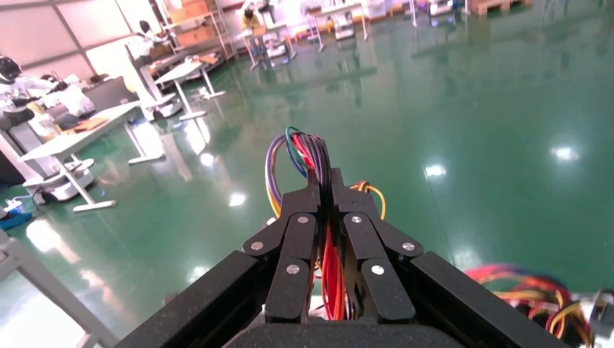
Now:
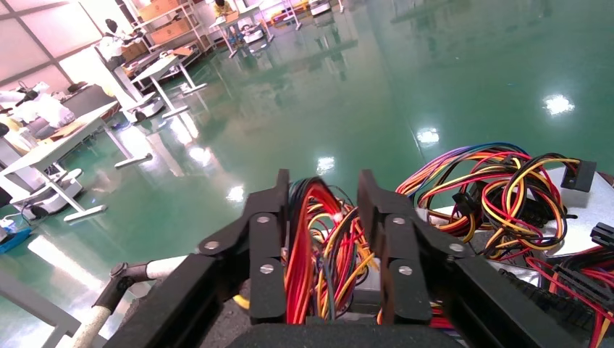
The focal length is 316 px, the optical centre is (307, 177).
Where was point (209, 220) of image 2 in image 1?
[217, 229]
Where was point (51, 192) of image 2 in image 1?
[64, 180]
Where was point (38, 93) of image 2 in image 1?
[67, 85]
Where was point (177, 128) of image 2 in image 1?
[191, 132]
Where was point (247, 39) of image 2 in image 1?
[270, 53]
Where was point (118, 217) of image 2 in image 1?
[126, 215]
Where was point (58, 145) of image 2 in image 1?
[81, 138]
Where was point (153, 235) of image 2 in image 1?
[159, 237]
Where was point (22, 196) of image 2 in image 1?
[36, 181]
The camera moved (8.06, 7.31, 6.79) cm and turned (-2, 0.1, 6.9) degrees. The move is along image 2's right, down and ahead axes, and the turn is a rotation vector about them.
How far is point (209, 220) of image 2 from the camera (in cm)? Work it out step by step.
Same point in image 1: (217, 229)
Lens distortion: small
With the camera's turn undone = (217, 229) rotated by (2, -0.1, -6.9) degrees = (223, 228)
Parallax in x = 223 - 209 = 14 px
Pixels from centre = 223 - 307 = -84 px
Depth = (focal length * move right - pixels from centre * move ahead) / parallax = (316 * 8.06 - (-84) * 6.79) / 14 = (2546.96 - (-570.36)) / 14 = 3117.32 / 14 = 222.7 cm
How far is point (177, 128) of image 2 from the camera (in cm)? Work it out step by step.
Same point in image 1: (191, 132)
Lens distortion: small
With the camera's turn undone = (191, 132) rotated by (2, -0.1, -6.9) degrees = (185, 135)
Parallax in x = 185 - 177 = 8 px, too small to triangulate
Depth ≈ 371.1 cm
